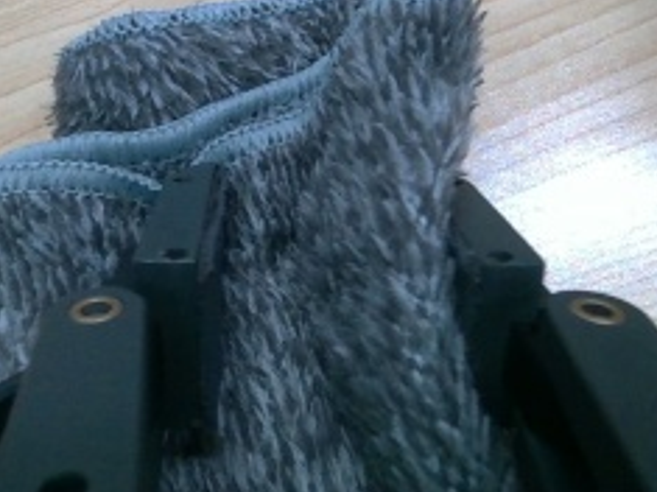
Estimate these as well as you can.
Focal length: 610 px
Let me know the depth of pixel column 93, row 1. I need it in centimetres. 15 cm
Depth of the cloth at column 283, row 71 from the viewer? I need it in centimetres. 11 cm
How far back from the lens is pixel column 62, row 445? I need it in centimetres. 5 cm
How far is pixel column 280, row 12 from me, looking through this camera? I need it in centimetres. 11 cm
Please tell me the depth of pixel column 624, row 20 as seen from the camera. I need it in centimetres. 14 cm
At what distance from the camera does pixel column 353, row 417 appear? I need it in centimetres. 8 cm
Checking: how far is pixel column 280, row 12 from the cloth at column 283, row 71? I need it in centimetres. 1 cm
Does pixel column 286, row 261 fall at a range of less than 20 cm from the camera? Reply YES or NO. YES
